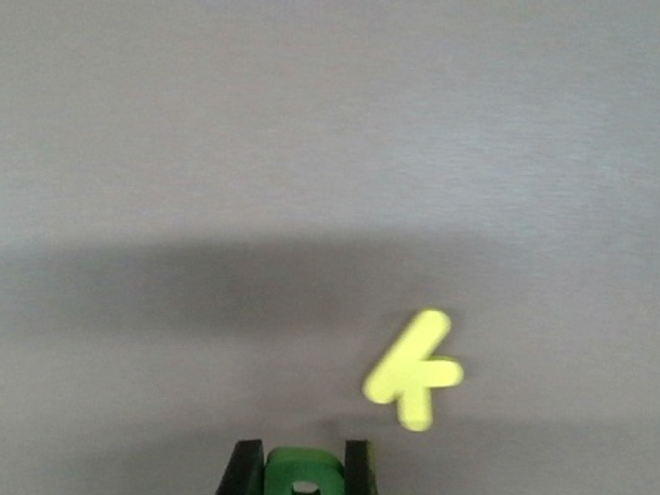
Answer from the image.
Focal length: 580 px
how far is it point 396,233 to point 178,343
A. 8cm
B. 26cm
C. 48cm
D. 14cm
A
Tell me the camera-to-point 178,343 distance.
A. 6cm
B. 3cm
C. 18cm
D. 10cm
C
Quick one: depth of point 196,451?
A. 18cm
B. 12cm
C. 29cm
A
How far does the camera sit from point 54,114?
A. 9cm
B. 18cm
B
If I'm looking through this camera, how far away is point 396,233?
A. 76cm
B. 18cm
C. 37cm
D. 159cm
B
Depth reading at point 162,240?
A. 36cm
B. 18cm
B
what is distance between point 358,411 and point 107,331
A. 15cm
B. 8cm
B
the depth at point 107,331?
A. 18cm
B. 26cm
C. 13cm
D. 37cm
A
